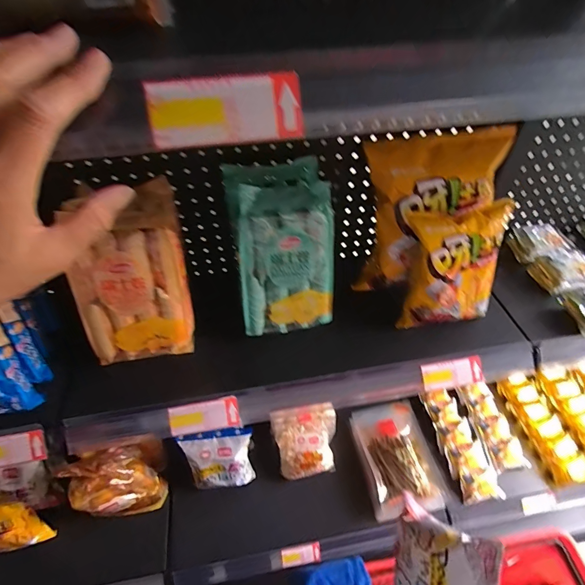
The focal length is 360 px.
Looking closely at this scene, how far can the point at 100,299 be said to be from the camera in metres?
0.476

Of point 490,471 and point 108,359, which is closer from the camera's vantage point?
point 108,359

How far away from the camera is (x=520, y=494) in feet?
3.079

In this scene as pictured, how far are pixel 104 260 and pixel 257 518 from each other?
30.34 inches

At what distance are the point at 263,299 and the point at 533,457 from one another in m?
0.956

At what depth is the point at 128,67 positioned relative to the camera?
209 mm

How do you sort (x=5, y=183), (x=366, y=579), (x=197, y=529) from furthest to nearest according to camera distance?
(x=197, y=529), (x=366, y=579), (x=5, y=183)

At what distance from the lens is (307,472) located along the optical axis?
936 mm

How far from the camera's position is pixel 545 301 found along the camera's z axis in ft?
2.057

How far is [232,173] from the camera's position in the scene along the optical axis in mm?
511

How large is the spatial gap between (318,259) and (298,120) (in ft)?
0.960

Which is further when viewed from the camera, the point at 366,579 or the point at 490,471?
the point at 490,471

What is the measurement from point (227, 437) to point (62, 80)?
2.654ft

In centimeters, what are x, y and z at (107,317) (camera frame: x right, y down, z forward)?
(-25.0, 3.4, 49.1)

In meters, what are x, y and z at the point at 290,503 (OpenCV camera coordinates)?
(-0.004, 0.532, 0.923)

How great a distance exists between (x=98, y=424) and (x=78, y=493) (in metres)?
0.426

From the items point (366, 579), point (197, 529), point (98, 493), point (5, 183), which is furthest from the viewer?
point (197, 529)

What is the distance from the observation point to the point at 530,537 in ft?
2.172

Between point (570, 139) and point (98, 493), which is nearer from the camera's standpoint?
point (570, 139)

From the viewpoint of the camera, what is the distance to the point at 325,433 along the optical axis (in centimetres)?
93.6

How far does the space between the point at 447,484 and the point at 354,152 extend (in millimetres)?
890

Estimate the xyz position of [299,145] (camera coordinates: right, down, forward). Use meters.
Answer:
(0.009, -0.211, 0.521)

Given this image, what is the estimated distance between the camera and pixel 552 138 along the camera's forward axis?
1.878ft
